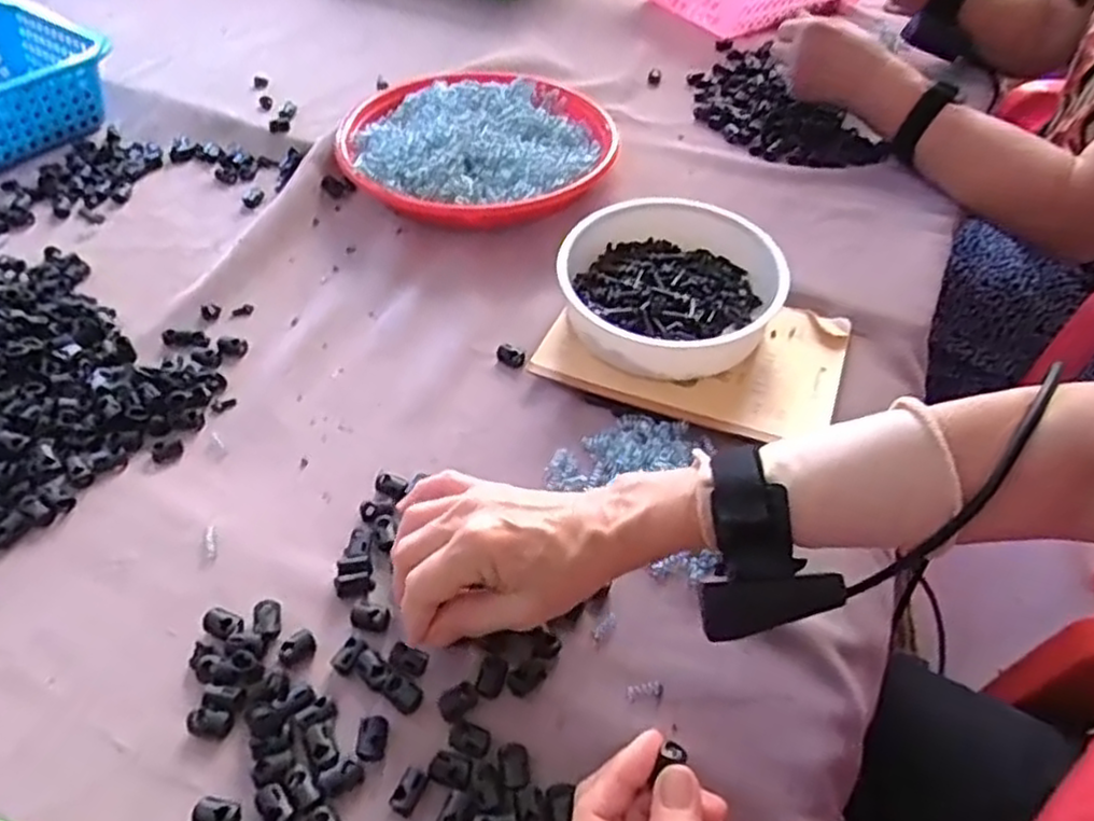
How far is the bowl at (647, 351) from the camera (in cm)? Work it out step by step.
Endpoints: (556, 280), (790, 280)
Real size ≈ 17.6 cm
Apparent size = 790 − 556 = 234 px
Focal length ≈ 760 px
Distance = focal length × real size ÷ apparent size = 760 × 17.6 ÷ 234 = 57.2 cm
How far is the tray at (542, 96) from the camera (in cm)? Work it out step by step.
Endpoints: (333, 149), (618, 149)
Real size ≈ 26.6 cm
Apparent size = 618 − 333 = 285 px
Distance = focal length × real size ÷ apparent size = 760 × 26.6 ÷ 285 = 70.9 cm
